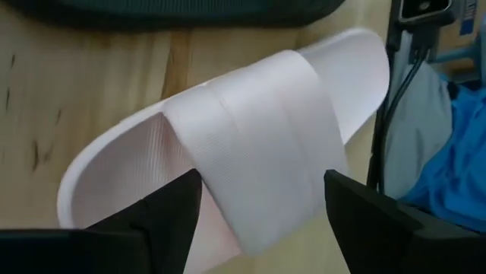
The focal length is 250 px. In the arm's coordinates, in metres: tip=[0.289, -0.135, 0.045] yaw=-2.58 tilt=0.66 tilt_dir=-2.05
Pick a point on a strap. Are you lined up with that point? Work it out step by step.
Strap: at (258, 152)
Going straight down, the gripper lands at: (258, 179)
Gap right in the image ≈ -0.001 m
Gap up in the image ≈ 0.012 m
Image right, in the arm's axes = (cos(yaw), sin(yaw)) = (cos(-2.58), sin(-2.58)) = (-0.846, -0.533)
Image up, in the arm's axes = (-sin(yaw), cos(yaw)) = (0.533, -0.846)
Move = gap right · image right + gap up · image up = -0.001 · (-0.846, -0.533) + 0.012 · (0.533, -0.846) = (0.007, -0.010) m
New position = tip + move = (0.289, -0.135) + (0.007, -0.010) = (0.296, -0.145) m
Length of the move = √(0.007² + (-0.010)²) = 0.012 m
Lined up (within 0.02 m)? 0.012 < 0.02, so yes
